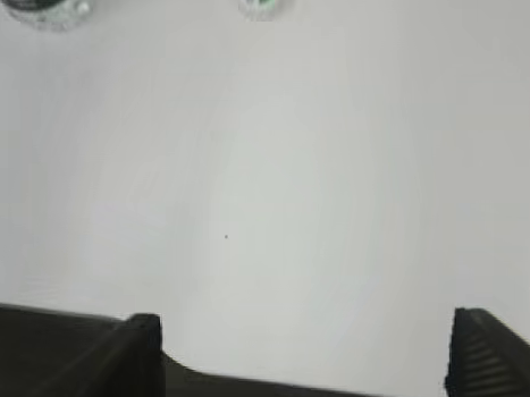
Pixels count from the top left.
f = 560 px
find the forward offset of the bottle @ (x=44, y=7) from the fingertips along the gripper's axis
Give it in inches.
Around 11.4 inches to go.
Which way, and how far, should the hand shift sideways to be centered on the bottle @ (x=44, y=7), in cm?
For the bottle @ (x=44, y=7): 16.1 centimetres to the left.
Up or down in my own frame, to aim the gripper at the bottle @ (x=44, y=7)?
In gripper coordinates, pointing straight at the bottle @ (x=44, y=7) requires the gripper to move up.
